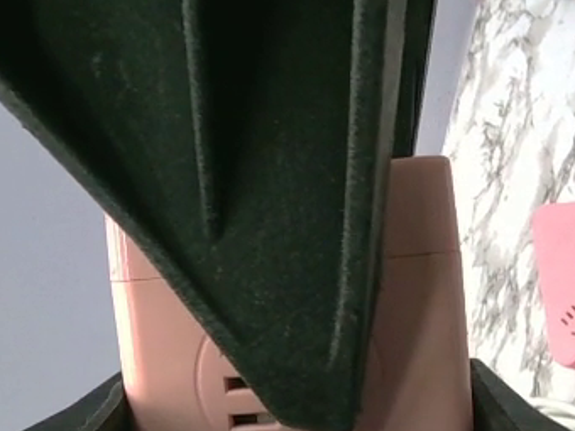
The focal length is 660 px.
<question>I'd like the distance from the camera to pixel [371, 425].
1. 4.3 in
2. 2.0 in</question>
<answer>1.</answer>
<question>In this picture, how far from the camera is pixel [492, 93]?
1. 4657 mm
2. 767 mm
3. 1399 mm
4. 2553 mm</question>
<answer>2.</answer>
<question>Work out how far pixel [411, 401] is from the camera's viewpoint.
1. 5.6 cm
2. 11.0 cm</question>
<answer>2.</answer>
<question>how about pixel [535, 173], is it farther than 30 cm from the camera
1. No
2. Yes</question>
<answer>2.</answer>
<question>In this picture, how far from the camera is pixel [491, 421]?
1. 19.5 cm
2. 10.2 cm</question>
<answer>2.</answer>
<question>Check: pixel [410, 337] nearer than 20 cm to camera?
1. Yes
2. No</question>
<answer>1.</answer>
